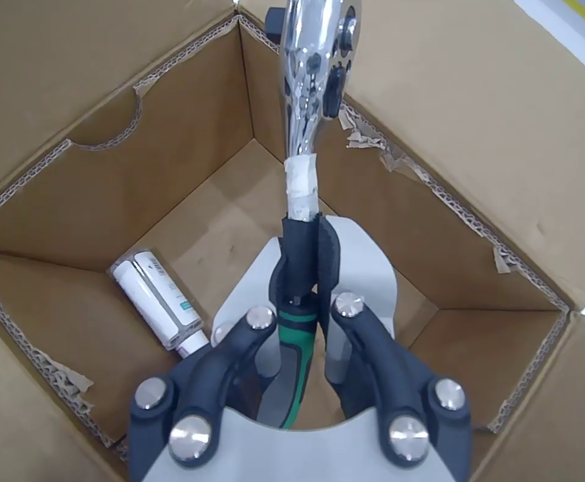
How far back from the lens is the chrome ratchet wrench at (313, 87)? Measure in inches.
3.9 in

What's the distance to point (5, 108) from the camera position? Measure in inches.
5.7 in

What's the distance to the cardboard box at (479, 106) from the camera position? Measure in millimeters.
162 mm

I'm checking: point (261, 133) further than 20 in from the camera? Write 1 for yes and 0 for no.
0

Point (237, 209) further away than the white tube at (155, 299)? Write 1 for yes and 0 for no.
1

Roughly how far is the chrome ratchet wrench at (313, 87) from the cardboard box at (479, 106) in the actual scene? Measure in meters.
0.127 m

